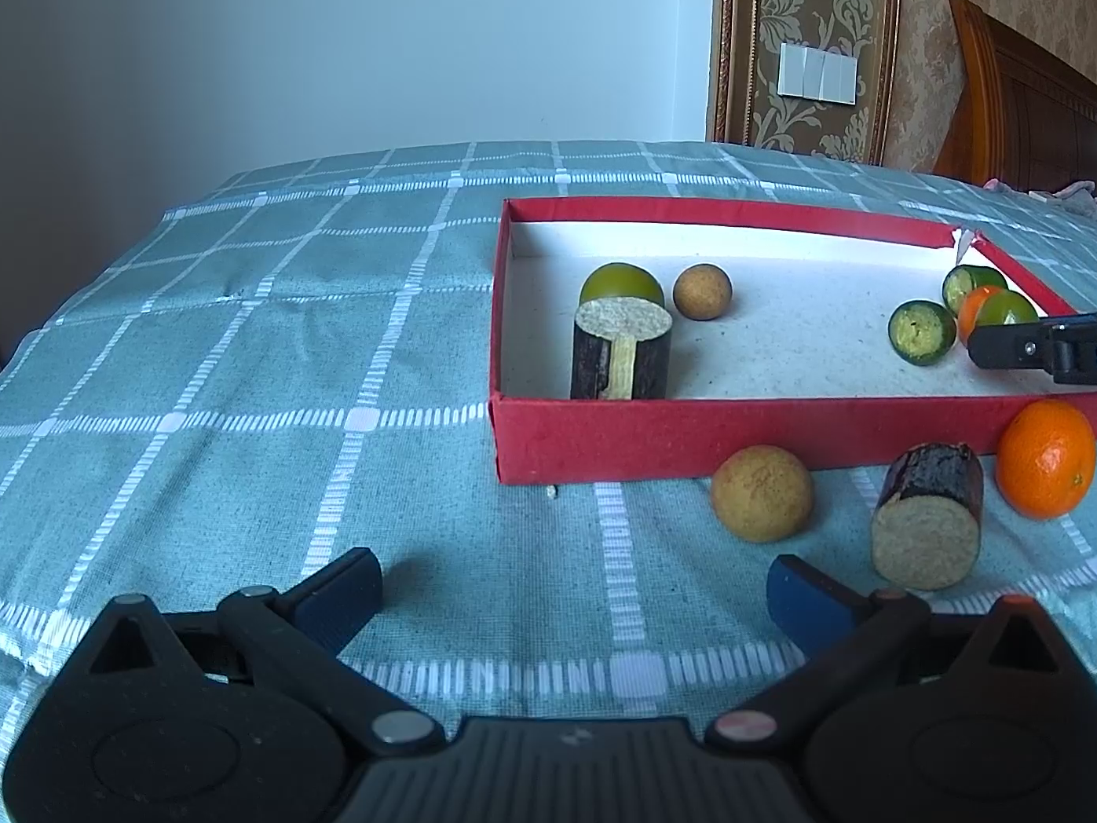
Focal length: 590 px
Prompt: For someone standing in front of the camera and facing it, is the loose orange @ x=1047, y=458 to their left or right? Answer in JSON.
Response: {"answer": "left"}

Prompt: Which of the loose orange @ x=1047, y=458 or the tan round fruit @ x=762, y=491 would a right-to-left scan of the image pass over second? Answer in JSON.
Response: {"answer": "the tan round fruit"}

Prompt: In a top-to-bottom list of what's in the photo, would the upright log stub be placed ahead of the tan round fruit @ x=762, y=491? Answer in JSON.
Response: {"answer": "yes"}

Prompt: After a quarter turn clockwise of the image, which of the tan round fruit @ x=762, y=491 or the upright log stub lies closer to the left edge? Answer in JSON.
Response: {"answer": "the tan round fruit"}

